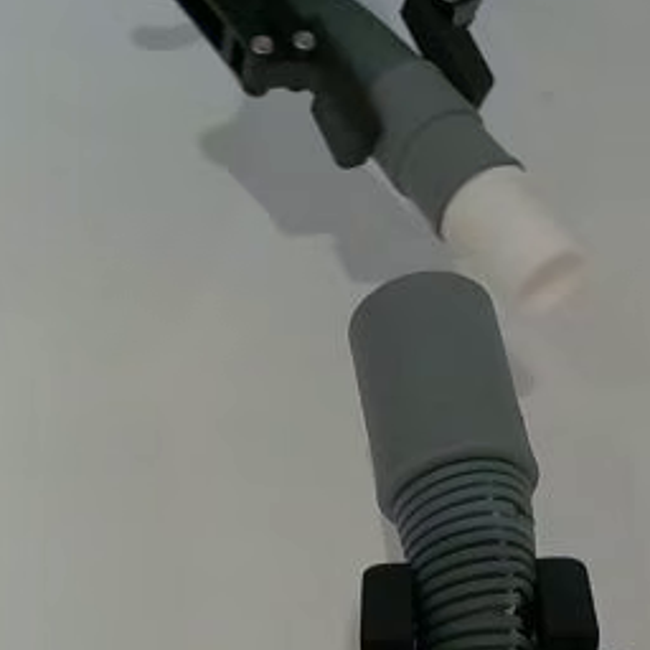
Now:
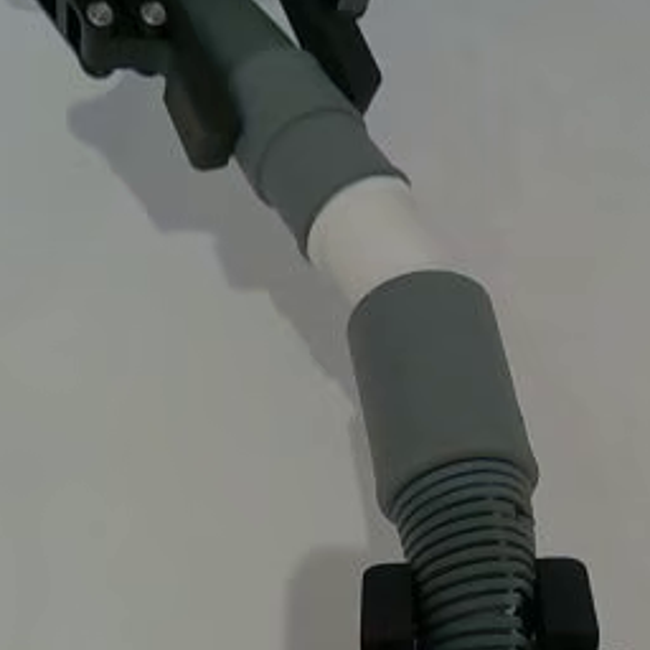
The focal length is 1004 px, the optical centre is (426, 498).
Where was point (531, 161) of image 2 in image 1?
[607, 201]
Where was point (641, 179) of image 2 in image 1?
out of view
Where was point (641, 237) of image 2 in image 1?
out of view
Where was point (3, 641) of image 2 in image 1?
[145, 648]
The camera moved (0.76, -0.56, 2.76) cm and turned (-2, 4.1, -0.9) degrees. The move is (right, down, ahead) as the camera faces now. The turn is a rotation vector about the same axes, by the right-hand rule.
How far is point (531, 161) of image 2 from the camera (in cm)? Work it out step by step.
In image 1: (607, 201)
Lens distortion: small
With the camera's turn undone = (607, 201) rotated by (2, -4.1, 0.9) degrees = (540, 168)
Shift in x = 540 - 531 = 9 px, too small to triangulate
Estimated depth ≈ 46.1 cm
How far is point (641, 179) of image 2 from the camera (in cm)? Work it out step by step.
In image 1: out of view, so can't triangulate
Estimated depth ≈ 46.3 cm
